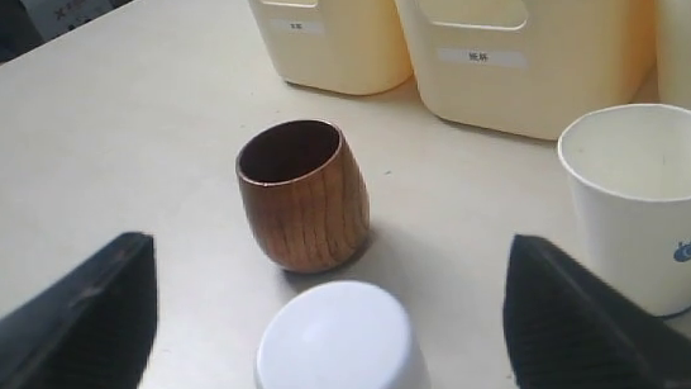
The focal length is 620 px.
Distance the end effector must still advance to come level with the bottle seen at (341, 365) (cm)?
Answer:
1.1 centimetres.
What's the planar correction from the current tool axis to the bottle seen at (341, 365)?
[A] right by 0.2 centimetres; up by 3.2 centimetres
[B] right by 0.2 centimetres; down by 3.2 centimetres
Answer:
[B] right by 0.2 centimetres; down by 3.2 centimetres
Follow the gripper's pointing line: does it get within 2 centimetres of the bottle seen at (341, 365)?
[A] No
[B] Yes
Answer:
[A] No
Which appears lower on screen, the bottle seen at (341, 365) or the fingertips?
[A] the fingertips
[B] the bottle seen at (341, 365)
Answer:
[B] the bottle seen at (341, 365)
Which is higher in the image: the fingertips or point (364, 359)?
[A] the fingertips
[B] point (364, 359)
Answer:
[A] the fingertips
